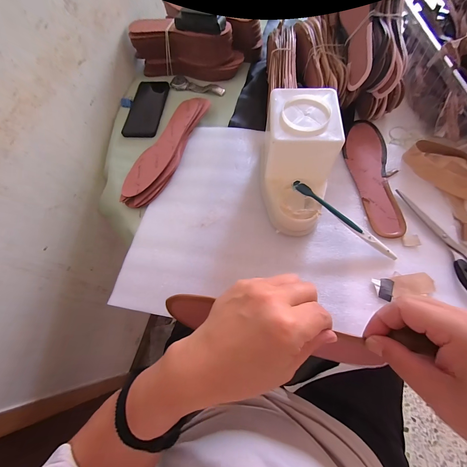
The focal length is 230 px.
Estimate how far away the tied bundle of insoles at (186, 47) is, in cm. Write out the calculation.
Opposite edges: (132, 46), (242, 53)
Actual span parallel to the image plane ≈ 25.1 cm
Span in the image = √((242 − 132)² + (53 − 46)²) = 110 px
Distance = focal length × actual span ÷ span in the image = 230 × 25.1 ÷ 110 = 52.5 cm
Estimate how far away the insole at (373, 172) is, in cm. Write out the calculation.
Opposite edges: (356, 121), (387, 238)
Actual span parallel to the image plane ≈ 21.7 cm
Span in the image = √((387 − 356)² + (238 − 121)²) = 121 px
Distance = focal length × actual span ÷ span in the image = 230 × 21.7 ÷ 121 = 41.2 cm
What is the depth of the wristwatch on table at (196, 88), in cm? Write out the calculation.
Opposite edges: (170, 83), (225, 90)
Actual span parallel to the image plane ≈ 13.2 cm
Span in the image = √((225 − 170)² + (90 − 83)²) = 55 px
Distance = focal length × actual span ÷ span in the image = 230 × 13.2 ÷ 55 = 55.2 cm
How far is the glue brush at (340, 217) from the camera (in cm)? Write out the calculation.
Opposite edges: (293, 182), (396, 258)
Actual span parallel to the image plane ≈ 19.0 cm
Span in the image = √((396 − 293)² + (258 − 182)²) = 128 px
Distance = focal length × actual span ÷ span in the image = 230 × 19.0 ÷ 128 = 34.1 cm
